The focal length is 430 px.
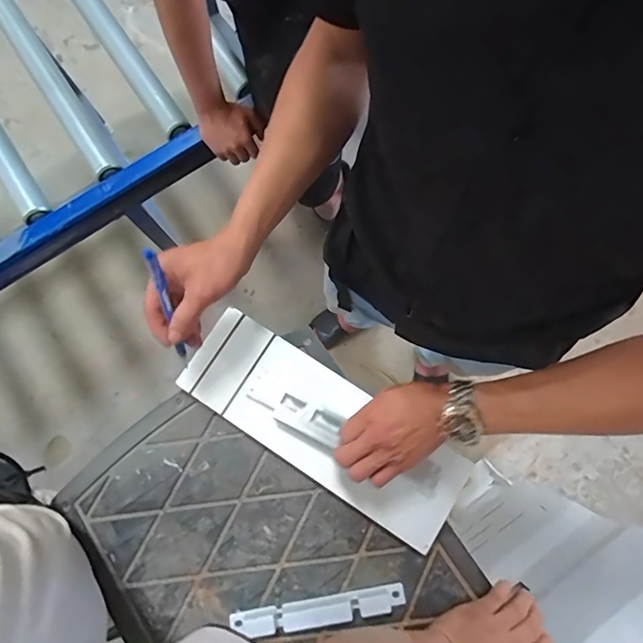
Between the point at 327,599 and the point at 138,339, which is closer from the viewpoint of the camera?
the point at 327,599

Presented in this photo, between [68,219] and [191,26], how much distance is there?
1.399ft

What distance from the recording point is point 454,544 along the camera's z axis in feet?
1.74

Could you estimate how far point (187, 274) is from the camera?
1.411 feet

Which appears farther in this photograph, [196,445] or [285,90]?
[196,445]

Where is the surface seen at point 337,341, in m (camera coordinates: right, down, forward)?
(0.052, 0.062, 1.378)

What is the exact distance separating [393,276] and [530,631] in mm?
450

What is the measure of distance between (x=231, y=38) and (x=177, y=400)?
4.934ft

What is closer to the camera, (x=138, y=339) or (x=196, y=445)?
(x=196, y=445)

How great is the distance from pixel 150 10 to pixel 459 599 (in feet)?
6.67

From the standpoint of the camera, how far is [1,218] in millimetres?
1348

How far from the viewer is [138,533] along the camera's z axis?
21.28 inches

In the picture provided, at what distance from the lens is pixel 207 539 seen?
53.9 centimetres

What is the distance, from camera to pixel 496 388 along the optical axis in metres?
0.43

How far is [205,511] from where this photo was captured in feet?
1.79

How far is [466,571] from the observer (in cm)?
52.4

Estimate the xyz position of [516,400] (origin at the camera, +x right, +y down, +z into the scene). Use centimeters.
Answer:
(18.6, 7.5, 41.1)

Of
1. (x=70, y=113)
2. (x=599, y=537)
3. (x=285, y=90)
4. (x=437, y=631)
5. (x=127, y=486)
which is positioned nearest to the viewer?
(x=285, y=90)

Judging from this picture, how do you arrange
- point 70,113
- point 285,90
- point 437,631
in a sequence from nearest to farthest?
1. point 285,90
2. point 437,631
3. point 70,113

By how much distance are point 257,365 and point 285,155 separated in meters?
0.26

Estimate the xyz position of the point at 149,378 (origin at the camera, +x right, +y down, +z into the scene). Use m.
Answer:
(-0.549, 0.182, 1.381)

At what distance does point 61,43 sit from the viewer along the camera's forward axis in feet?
5.13

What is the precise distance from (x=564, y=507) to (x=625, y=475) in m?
0.66
